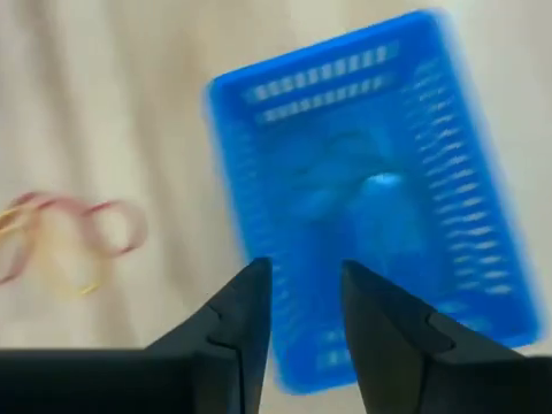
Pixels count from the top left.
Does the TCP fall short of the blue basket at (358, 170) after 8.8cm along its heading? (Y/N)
Y.

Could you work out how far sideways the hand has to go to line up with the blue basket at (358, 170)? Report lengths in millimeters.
Right: 39mm.

